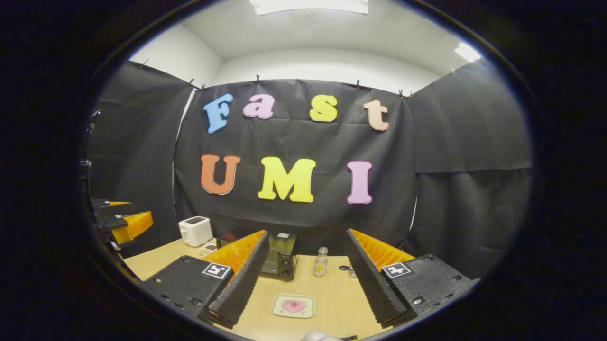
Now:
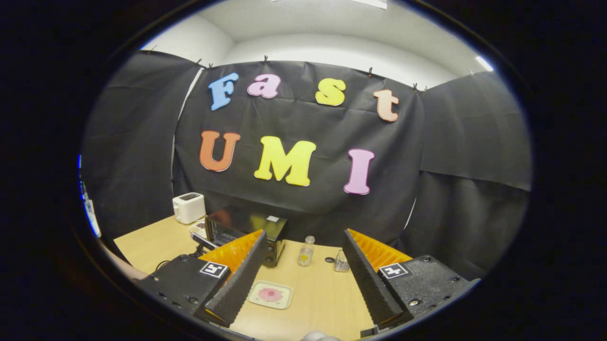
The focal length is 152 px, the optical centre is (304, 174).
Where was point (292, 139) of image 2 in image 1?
[292, 157]
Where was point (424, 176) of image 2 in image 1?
[421, 178]
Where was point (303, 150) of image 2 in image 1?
[303, 168]
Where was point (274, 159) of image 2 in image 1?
[276, 179]
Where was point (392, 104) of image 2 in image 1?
[382, 113]
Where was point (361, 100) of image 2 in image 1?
[352, 113]
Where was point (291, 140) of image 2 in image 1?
[291, 159]
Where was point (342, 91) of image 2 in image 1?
[334, 106]
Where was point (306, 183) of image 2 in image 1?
[310, 199]
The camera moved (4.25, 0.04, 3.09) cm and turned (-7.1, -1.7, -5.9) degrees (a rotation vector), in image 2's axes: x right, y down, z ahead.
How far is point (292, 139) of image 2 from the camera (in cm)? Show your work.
Match in image 1: (292, 157)
Lens distortion: small
With the camera's turn undone = (292, 157) rotated by (7.1, 1.7, 5.9) degrees = (299, 137)
Disparity in x = 299 - 292 = 7 px, too small to triangulate
Depth by eye ≈ 91.4 cm
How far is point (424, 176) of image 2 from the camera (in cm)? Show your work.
Match in image 1: (421, 178)
Lens distortion: too large to triangulate
Depth by eye ≈ 77.1 cm
